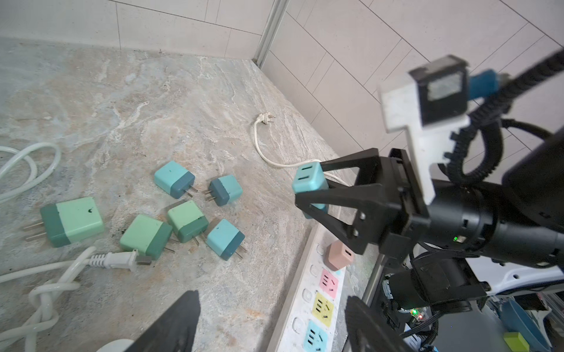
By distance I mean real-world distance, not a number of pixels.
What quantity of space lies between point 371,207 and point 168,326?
0.148 metres

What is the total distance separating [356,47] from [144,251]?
704mm

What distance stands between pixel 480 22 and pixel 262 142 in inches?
21.17

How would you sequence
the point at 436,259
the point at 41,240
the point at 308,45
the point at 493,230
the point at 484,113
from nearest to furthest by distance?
the point at 484,113
the point at 493,230
the point at 41,240
the point at 436,259
the point at 308,45

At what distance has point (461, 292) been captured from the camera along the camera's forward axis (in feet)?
0.972

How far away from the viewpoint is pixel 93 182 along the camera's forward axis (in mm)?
274

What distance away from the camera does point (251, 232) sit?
0.350 metres

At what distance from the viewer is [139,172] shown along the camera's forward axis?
313 millimetres

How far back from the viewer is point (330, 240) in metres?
0.386

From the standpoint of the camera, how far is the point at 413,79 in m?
0.123

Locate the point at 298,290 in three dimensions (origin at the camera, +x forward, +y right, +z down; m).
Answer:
(0.300, 0.039, 0.147)

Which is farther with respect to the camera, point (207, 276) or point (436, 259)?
point (436, 259)

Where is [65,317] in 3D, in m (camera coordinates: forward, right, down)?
(0.197, -0.209, 0.122)

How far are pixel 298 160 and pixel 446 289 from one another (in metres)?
0.370

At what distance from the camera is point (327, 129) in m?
0.722

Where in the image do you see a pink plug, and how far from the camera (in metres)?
[340,254], 0.324 metres

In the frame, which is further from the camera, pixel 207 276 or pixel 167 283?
pixel 207 276

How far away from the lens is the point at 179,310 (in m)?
0.075
